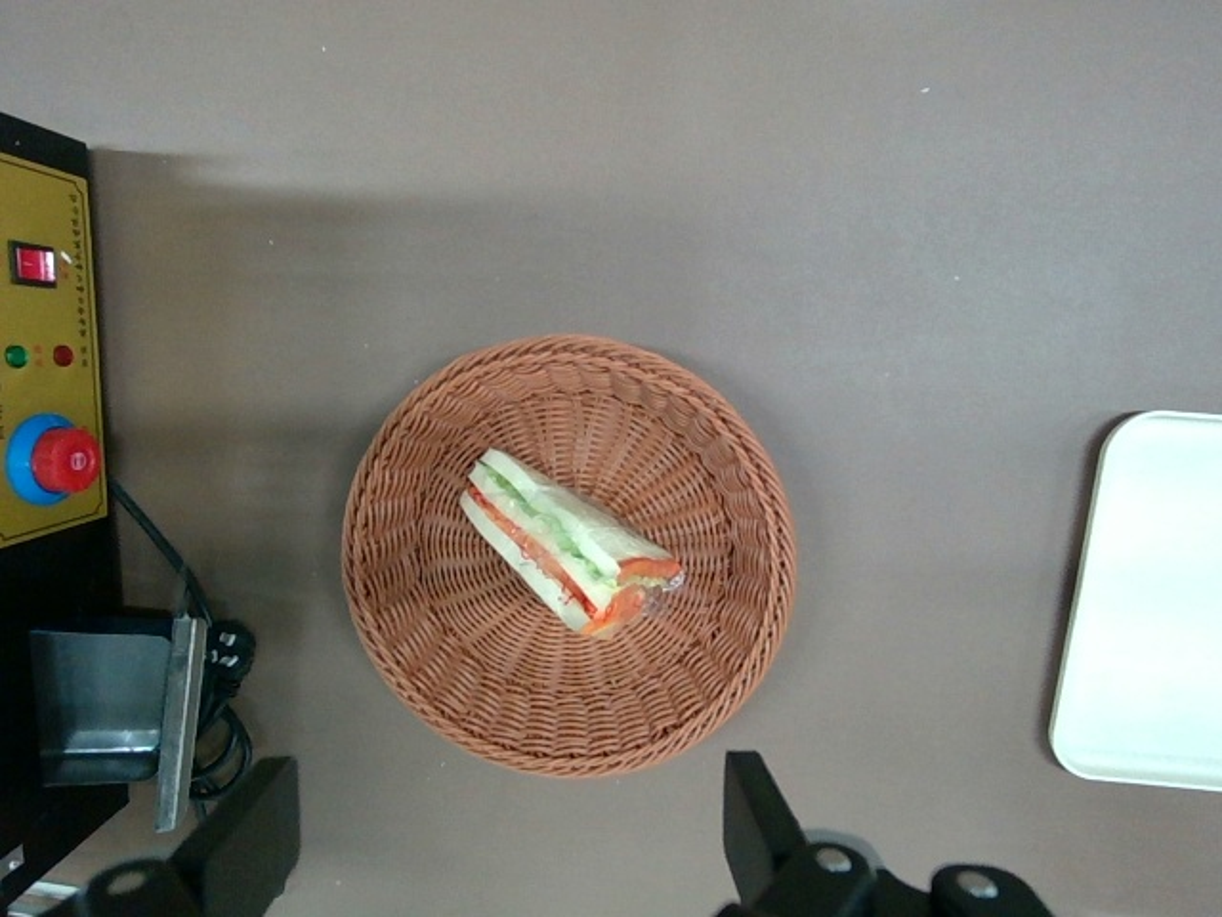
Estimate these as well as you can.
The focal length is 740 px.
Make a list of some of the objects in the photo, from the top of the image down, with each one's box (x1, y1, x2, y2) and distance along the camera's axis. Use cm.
1. yellow control box: [0, 153, 107, 548], 46.4 cm
2. brown wicker basket: [344, 336, 796, 776], 53.0 cm
3. white tray: [1050, 411, 1222, 791], 51.8 cm
4. sandwich: [460, 449, 684, 636], 40.3 cm

